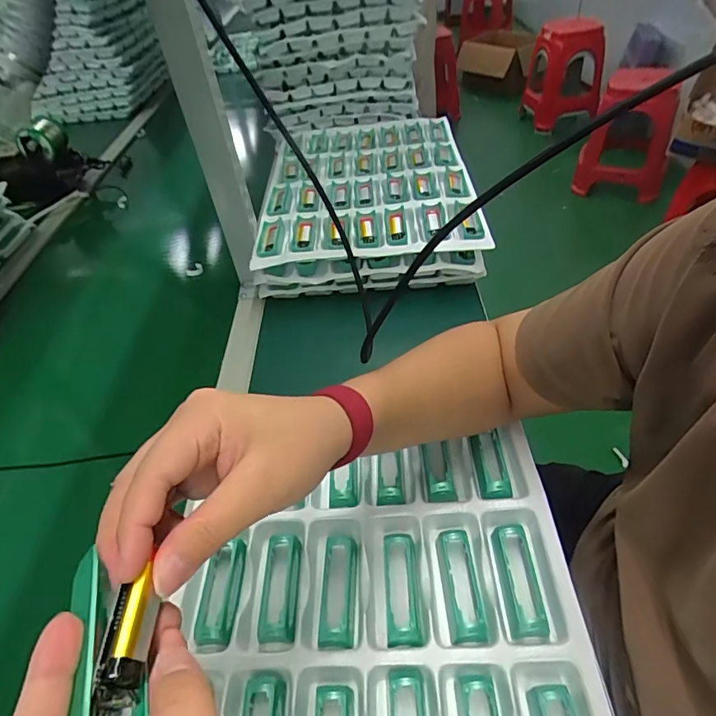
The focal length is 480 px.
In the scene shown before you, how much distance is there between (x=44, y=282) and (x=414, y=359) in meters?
1.127

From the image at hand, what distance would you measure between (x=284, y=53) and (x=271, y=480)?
0.976 metres

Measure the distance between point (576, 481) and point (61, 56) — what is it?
5.584ft

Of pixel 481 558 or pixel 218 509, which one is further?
pixel 481 558

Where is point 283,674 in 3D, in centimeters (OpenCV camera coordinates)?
(-5.4, 22.8, 34.6)

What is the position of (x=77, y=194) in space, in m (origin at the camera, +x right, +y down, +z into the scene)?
(-0.596, -0.348, 1.019)

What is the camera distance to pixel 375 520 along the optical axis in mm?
419

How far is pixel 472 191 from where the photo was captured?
0.724 meters

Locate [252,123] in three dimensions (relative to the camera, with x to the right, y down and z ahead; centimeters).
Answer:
(-29.0, -64.3, 131.6)

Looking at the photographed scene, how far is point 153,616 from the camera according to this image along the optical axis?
219 millimetres

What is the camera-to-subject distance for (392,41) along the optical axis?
3.113ft

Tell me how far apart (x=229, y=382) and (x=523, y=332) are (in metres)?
0.390

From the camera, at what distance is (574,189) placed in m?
2.538

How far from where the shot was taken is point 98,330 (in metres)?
1.348

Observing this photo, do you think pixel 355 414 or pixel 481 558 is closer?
pixel 355 414

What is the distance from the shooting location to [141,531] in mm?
212

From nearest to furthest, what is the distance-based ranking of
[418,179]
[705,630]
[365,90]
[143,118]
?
[705,630]
[418,179]
[365,90]
[143,118]

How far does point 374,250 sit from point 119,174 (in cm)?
85.8

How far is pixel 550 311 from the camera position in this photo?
1.256 ft

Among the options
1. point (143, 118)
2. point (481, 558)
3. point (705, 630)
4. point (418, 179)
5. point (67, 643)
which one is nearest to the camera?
point (67, 643)

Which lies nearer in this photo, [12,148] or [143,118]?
[12,148]

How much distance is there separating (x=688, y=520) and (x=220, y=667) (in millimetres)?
327

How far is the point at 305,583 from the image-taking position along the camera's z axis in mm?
392
